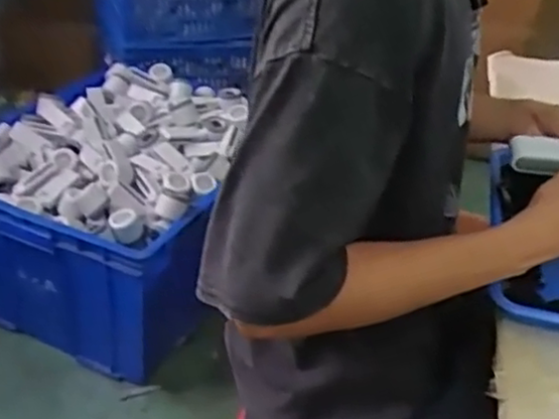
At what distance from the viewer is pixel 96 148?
4.905ft

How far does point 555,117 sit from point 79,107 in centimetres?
111.4

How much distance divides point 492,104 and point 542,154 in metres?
0.110

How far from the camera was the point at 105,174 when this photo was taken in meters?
1.462

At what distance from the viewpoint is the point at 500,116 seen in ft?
2.636

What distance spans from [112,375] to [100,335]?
0.094m

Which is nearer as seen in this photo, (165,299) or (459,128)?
(459,128)

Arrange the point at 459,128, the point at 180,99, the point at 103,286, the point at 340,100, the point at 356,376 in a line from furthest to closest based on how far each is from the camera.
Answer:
the point at 180,99, the point at 103,286, the point at 356,376, the point at 459,128, the point at 340,100

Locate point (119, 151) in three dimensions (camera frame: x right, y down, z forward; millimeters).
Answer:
(-351, -127, 1556)

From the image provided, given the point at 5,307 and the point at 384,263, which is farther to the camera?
the point at 5,307

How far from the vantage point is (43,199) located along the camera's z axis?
1429mm

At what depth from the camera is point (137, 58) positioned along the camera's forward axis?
1884 mm

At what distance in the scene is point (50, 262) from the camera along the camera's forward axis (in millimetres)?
1380

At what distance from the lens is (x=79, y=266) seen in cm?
135.7

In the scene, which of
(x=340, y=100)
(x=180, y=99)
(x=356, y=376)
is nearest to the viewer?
(x=340, y=100)

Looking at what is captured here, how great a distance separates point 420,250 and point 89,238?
33.49 inches

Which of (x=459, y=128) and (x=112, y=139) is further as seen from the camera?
(x=112, y=139)

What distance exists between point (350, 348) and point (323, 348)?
0.027m

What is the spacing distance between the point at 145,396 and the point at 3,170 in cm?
56.8

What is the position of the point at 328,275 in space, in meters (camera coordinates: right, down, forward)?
(0.038, 0.051, 0.547)

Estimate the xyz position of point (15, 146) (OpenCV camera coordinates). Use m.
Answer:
(-0.571, -0.136, 1.534)

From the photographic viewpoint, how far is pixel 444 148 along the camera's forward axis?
62.2cm

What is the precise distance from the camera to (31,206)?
1.428m
